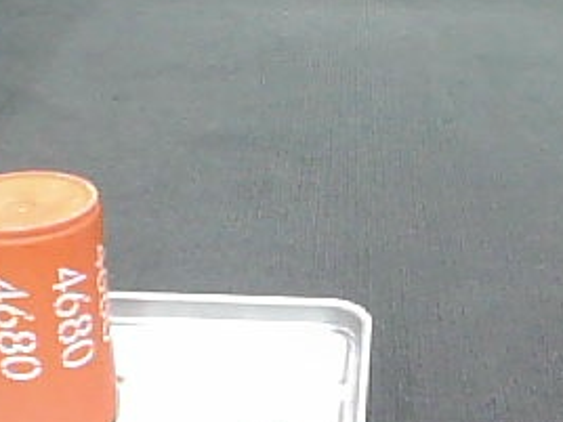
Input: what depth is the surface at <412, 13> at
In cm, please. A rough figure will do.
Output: Somewhere near 86 cm.
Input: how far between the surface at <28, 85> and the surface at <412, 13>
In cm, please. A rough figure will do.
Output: Somewhere around 33 cm.
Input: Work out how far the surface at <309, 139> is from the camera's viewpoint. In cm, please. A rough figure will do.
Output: It's 61 cm away.
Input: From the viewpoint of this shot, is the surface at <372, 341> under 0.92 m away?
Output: Yes
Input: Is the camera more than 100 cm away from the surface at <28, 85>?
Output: No
